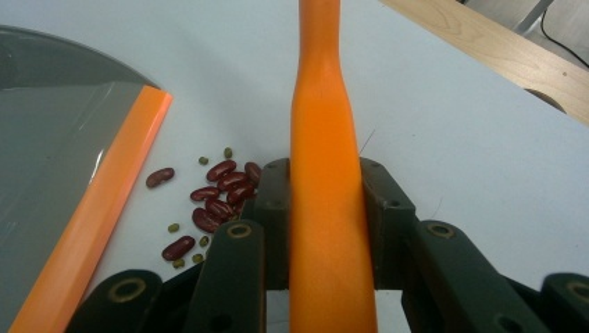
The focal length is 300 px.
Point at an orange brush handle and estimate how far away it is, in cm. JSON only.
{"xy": [332, 287], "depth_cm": 7.4}
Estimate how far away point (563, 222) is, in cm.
16.9
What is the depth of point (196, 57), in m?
0.201
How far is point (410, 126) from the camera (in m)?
0.191
